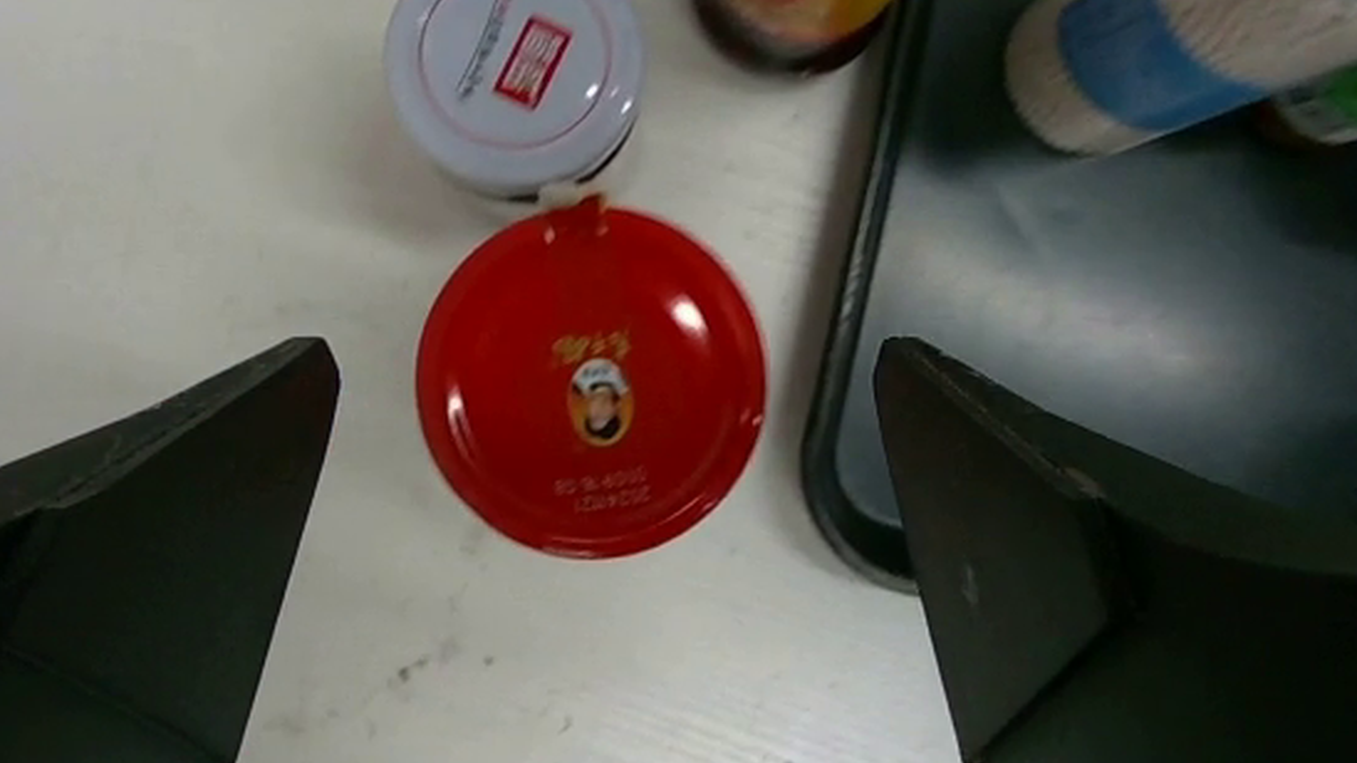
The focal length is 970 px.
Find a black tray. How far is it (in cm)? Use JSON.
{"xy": [1214, 296], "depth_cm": 32.3}
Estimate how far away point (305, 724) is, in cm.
30.0
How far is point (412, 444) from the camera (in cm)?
30.9
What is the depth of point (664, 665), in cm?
30.6
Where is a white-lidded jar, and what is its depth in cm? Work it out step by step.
Location: (516, 55)
Endpoints: (387, 69), (642, 69)
Size in the image = 642 - 387 = 255 px
Real size ≈ 6.0 cm
Distance from the camera = focal length · real size / size in the image = 970 · 6.0 / 255 = 22.8 cm
